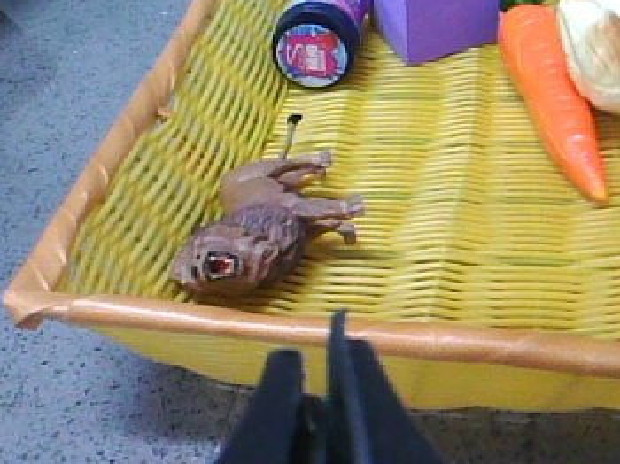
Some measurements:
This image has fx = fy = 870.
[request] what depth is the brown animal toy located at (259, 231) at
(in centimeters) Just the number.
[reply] 34.2
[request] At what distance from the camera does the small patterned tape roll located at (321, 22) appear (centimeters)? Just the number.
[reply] 46.3
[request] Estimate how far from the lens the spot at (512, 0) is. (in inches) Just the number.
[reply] 19.5
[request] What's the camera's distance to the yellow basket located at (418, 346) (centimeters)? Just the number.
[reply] 26.4
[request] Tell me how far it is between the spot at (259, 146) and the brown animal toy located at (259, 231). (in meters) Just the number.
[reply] 0.117
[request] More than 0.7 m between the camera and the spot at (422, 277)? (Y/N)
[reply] N
